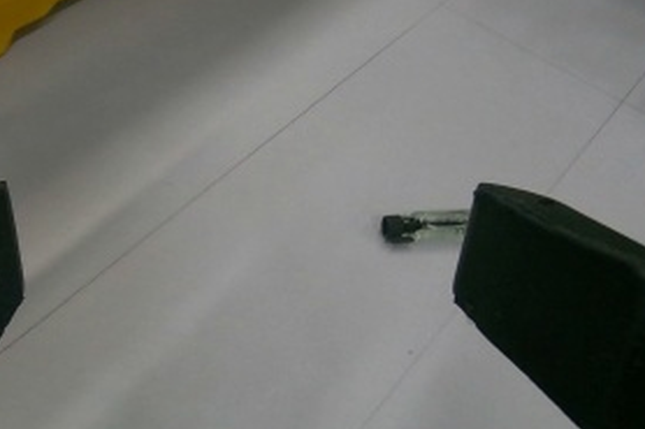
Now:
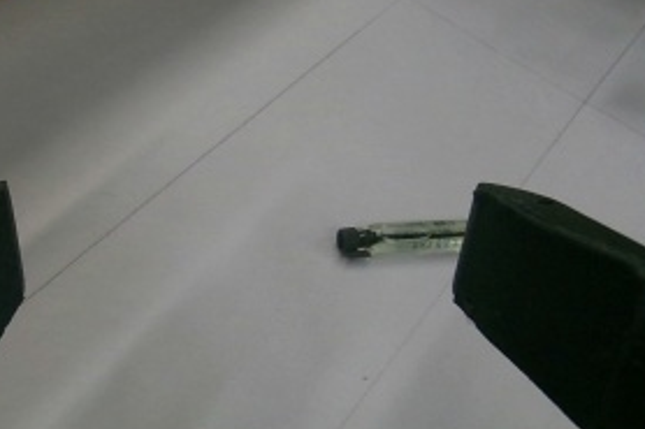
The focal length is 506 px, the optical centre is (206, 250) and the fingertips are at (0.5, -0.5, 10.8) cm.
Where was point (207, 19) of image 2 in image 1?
[256, 28]
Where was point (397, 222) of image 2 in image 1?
[439, 210]
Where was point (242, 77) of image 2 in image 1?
[288, 81]
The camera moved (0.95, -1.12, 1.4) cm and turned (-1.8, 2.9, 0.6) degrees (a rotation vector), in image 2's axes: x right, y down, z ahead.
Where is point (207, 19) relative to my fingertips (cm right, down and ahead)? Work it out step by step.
Same point in image 1: (256, 28)
Lens distortion: small
Without the rotation = (256, 28) rotated by (1.8, -2.9, -0.6) degrees = (228, 9)
Parallax in x = 228 - 207 = 21 px
Pixels from centre = 228 - 206 = 22 px
Depth = (focal length × move right - pixels from centre × move ahead) / parallax = (506 × 0.95 - 22 × 1.4) / 21 = (480.7 - 30.8) / 21 = 449.9 / 21 = 21.4 cm
Right of the camera = (x - centre x) × depth / focal length = (207 - 206) × 21.4 / 506 = 0.0 cm
Down from the camera = (y - centre y) × depth / focal length = (19 - 250) × 21.4 / 506 = -9.8 cm
Offset = (right, down, depth) - fingertips = (0.0, -9.8, 21.4) - (0.5, -0.5, 10.8) = (-0.5, -9.3, 10.6) cm
Would the fingertips close on that exact spot? no
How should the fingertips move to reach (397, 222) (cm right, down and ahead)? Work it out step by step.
Same point in image 1: (439, 210)
Lens distortion: small
Without the rotation = (439, 210) rotated by (1.8, -2.9, -0.6) degrees = (409, 193)
Parallax in y = 193 - 222 = -29 px
Pixels from centre = 193 - 250 = -57 px
Depth = (focal length × move down - pixels from centre × move ahead) / parallax = (506 × (-1.12) - (-57) × 1.4) / (-29) = (-566.72 - (-79.8)) / (-29) = -486.92 / (-29) = 16.8 cm
Right of the camera = (x - centre x) × depth / focal length = (397 - 206) × 16.8 / 506 = 6.3 cm
Down from the camera = (y - centre y) × depth / focal length = (222 - 250) × 16.8 / 506 = -0.9 cm
Offset = (right, down, depth) - fingertips = (6.3, -0.9, 16.8) - (0.5, -0.5, 10.8) = (5.8, -0.4, 6.0) cm
Would the fingertips close on that exact spot? no
